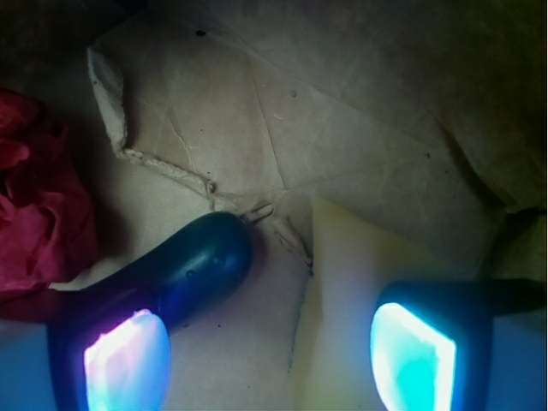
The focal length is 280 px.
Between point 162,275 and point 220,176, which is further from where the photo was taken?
point 220,176

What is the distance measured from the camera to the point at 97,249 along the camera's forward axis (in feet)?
0.270

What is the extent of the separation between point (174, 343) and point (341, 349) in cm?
5.2

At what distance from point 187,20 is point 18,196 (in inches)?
3.08

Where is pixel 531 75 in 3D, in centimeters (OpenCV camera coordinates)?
(6.7, -3.3, 6.1)

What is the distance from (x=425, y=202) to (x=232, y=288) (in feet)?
0.236

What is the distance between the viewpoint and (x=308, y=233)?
93mm

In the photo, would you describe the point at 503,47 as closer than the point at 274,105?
Yes

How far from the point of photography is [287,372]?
0.292ft

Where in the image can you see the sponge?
(360, 290)

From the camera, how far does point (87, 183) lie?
9.2cm

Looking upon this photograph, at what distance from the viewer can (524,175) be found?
76 millimetres

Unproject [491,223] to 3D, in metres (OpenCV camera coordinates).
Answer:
(0.082, 0.005, 0.095)

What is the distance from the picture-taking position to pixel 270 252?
0.302 feet

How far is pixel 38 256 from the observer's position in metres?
0.063

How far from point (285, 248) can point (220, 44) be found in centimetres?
7.5

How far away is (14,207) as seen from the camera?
61 millimetres
